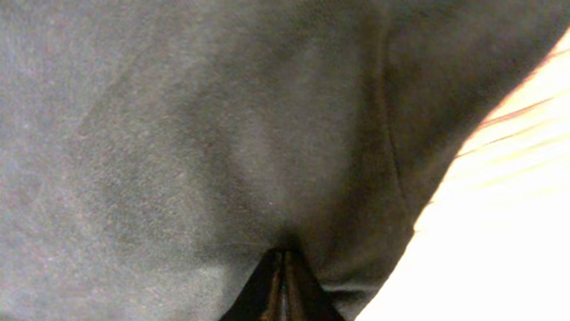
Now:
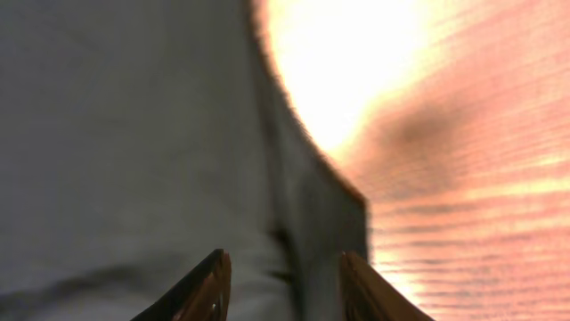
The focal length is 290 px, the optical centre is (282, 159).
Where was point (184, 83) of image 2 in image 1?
out of view
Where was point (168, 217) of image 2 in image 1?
out of view
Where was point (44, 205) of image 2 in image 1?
out of view
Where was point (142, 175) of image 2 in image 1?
out of view
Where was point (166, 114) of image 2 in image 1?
out of view
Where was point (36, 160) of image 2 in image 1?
out of view
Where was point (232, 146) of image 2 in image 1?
out of view
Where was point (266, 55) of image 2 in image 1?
out of view
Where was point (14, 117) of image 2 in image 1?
out of view
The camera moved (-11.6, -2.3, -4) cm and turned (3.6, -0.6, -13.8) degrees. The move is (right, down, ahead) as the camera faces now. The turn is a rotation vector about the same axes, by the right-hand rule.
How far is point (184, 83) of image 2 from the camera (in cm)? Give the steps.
Match in image 1: out of view, so can't triangulate
Depth by eye ≈ 17.6 cm
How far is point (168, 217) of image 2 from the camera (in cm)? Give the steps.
Match in image 1: out of view, so can't triangulate
Depth by eye ≈ 19.7 cm
